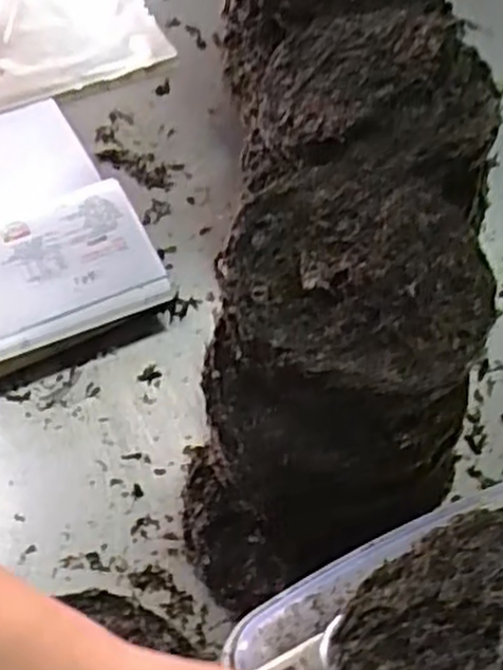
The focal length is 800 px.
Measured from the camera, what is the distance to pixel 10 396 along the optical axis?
80.2 centimetres

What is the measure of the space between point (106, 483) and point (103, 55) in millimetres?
654

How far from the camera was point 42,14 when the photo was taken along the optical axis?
4.015ft

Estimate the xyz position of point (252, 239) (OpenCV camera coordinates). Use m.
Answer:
(0.000, -0.069, 0.609)

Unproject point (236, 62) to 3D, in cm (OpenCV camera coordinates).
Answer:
(-2.2, -34.9, 110.5)

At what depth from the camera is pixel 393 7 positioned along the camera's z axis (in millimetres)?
794

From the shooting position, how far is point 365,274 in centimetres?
59.3

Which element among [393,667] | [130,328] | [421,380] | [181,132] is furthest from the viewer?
[181,132]

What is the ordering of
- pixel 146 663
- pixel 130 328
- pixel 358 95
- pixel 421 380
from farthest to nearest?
pixel 130 328, pixel 358 95, pixel 421 380, pixel 146 663

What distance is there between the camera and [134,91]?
1.080m

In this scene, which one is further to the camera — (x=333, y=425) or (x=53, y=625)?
(x=333, y=425)

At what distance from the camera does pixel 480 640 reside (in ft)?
1.228

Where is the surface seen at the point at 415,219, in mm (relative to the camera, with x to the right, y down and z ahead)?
(125, -86, 635)

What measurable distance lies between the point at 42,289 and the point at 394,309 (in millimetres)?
409

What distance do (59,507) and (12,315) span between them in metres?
0.205

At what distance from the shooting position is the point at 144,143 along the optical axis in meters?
1.044

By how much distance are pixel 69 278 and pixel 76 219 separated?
7.1cm

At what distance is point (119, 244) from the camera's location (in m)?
0.865

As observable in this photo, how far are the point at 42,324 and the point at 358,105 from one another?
1.195 ft

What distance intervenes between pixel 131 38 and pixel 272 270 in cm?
71.0

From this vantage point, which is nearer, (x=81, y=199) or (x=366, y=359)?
(x=366, y=359)

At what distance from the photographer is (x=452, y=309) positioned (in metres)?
0.600

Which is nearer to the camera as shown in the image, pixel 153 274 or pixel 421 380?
pixel 421 380
